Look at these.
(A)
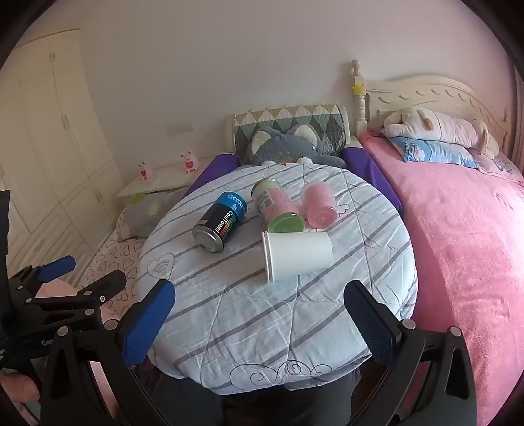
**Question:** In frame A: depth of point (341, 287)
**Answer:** Looks like 256 millimeters.

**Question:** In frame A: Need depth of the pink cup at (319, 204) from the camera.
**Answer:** Depth: 333 millimeters.

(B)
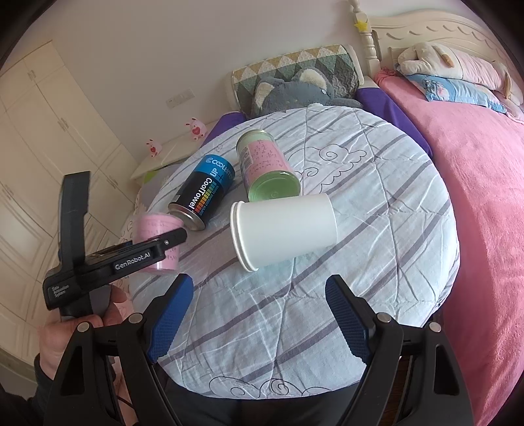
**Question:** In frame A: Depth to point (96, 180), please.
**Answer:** About 1469 millimeters.

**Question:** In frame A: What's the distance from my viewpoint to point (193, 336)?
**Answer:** Point (193, 336) sits about 238 millimeters away.

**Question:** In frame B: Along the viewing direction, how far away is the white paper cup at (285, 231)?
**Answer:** Approximately 175 millimeters.

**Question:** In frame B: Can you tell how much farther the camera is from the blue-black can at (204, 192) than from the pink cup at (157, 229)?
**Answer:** 69 millimeters.

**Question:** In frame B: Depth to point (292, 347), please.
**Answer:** 155 millimeters.

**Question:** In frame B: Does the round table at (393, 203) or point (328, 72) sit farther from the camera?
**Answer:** Point (328, 72) is more distant.

